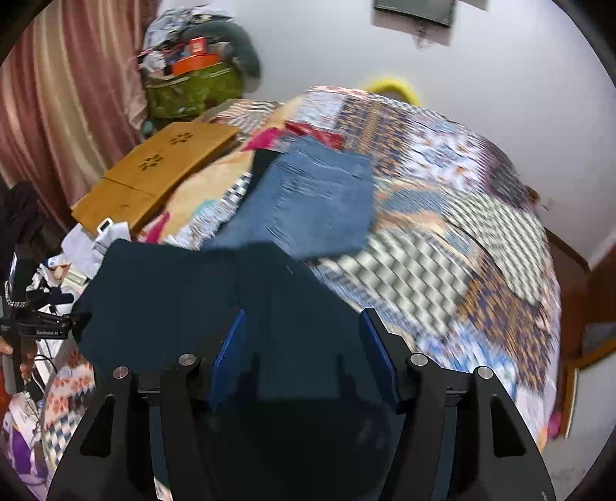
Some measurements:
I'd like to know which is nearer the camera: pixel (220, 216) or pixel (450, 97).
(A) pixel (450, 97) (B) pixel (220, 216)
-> (B)
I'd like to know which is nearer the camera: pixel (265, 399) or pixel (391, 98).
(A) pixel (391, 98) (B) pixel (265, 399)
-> (B)
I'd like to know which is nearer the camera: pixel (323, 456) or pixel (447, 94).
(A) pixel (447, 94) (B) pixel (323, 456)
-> (B)
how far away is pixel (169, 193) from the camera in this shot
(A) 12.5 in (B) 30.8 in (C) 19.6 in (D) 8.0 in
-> (C)
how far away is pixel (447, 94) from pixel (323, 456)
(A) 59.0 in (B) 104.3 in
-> (A)
